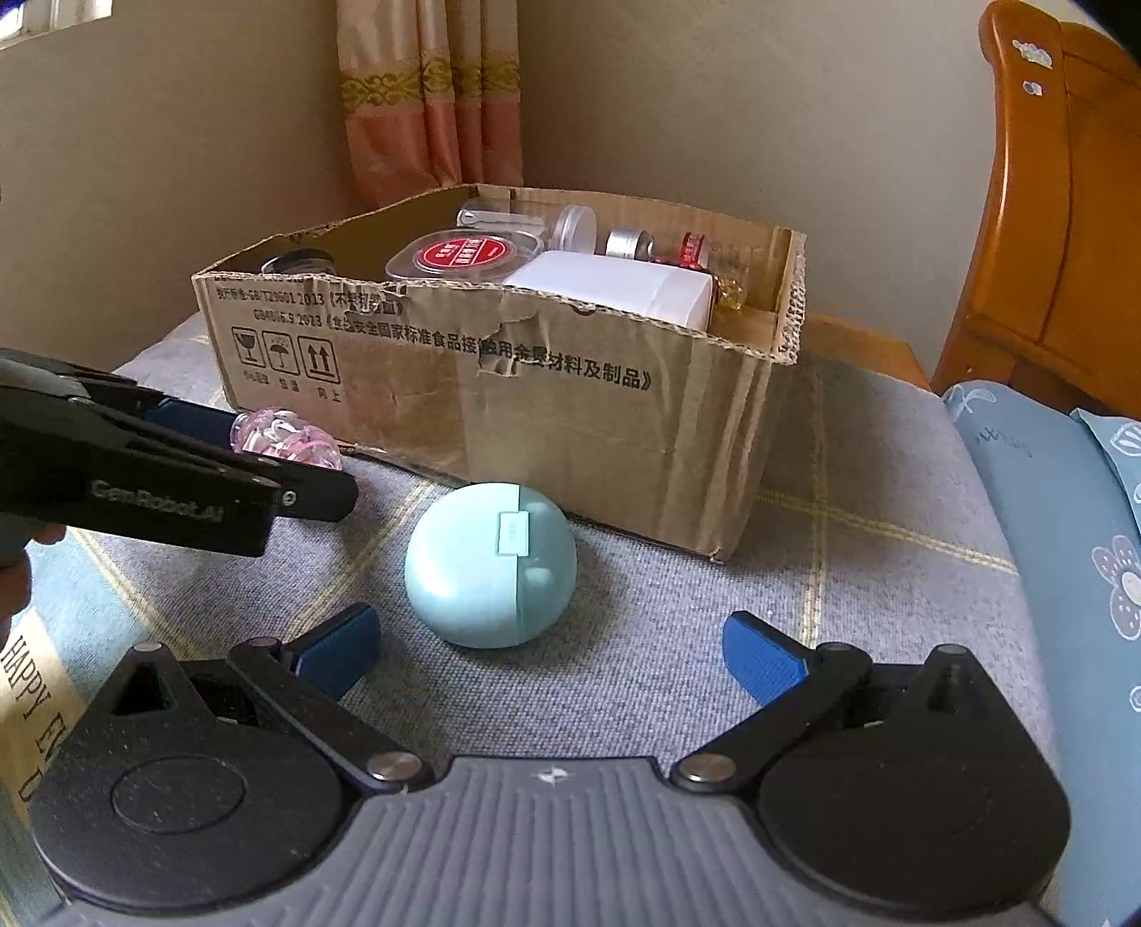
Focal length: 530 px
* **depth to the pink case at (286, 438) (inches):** 7.2
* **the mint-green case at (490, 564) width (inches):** 2.0
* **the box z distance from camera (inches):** 6.1
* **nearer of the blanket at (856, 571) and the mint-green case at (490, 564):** mint-green case
